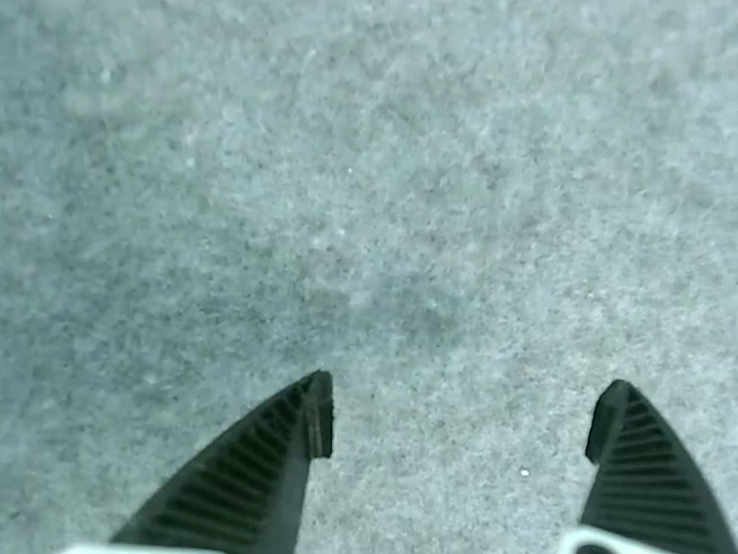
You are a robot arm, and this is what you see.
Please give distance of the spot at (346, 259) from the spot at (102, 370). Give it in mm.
74

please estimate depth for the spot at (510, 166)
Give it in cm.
15.6

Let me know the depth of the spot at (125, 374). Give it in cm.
15.1

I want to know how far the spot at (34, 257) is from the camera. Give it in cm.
14.9

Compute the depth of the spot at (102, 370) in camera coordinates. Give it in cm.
15.0

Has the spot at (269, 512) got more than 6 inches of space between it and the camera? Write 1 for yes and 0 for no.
0

